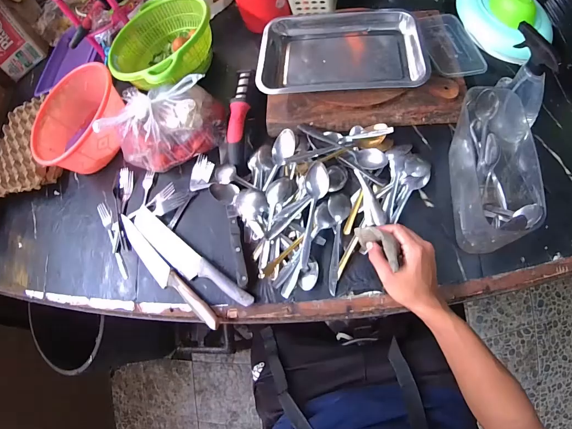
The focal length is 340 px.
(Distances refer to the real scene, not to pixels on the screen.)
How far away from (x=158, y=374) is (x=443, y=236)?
1429mm

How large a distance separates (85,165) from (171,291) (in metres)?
0.333

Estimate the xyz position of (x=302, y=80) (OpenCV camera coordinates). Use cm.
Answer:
(2.7, -24.0, 57.8)

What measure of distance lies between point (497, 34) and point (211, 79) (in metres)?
0.724

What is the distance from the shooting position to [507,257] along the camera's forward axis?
18.10 inches

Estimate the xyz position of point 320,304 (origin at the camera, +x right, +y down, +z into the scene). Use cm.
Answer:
(5.1, 14.0, 50.9)

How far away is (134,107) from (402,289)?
20.74 inches

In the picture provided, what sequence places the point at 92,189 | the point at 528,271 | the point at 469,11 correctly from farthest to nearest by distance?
1. the point at 92,189
2. the point at 469,11
3. the point at 528,271

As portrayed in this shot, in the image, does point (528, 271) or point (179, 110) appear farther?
point (179, 110)

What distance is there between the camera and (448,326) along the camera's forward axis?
0.402 meters

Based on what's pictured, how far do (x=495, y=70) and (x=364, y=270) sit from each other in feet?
1.631

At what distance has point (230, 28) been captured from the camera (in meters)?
0.811

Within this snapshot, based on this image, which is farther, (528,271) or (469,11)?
(469,11)

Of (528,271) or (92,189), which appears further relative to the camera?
(92,189)

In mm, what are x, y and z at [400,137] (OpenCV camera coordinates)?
(199, -133, 557)

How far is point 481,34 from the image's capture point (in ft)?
1.798

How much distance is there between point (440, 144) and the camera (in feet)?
1.747

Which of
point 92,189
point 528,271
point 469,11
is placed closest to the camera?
point 528,271

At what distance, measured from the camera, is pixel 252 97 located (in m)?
0.609

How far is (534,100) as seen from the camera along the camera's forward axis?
40.5cm

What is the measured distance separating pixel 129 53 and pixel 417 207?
726mm

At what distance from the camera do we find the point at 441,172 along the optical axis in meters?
0.520

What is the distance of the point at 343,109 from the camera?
0.557 m
